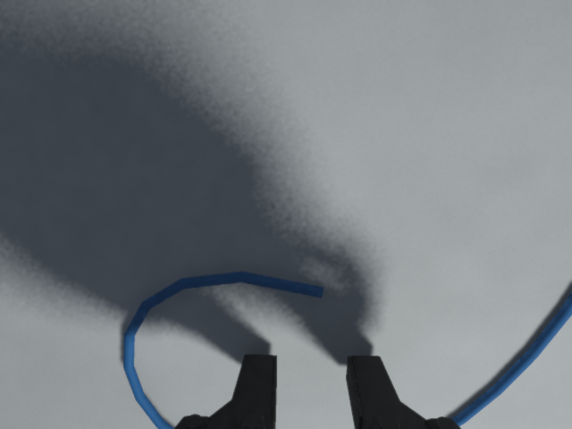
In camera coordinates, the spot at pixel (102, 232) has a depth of 5 inches.
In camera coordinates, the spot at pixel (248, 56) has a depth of 4 inches.
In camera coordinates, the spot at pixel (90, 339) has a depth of 6 inches.
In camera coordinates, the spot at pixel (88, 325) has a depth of 5 inches.
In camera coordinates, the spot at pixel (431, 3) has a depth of 4 inches.
